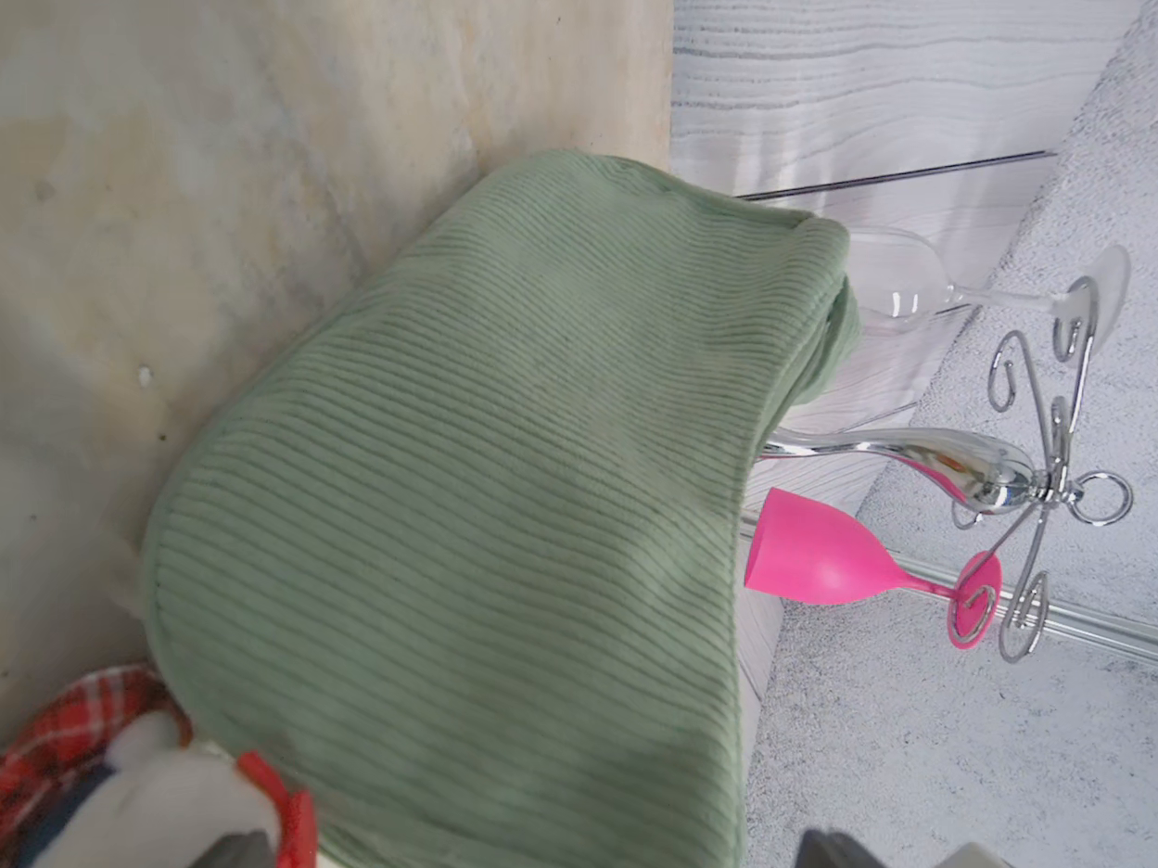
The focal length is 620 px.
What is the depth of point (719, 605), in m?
0.137
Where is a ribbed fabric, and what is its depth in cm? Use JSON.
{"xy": [442, 546], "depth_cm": 13.5}
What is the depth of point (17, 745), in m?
0.129
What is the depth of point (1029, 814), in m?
0.681
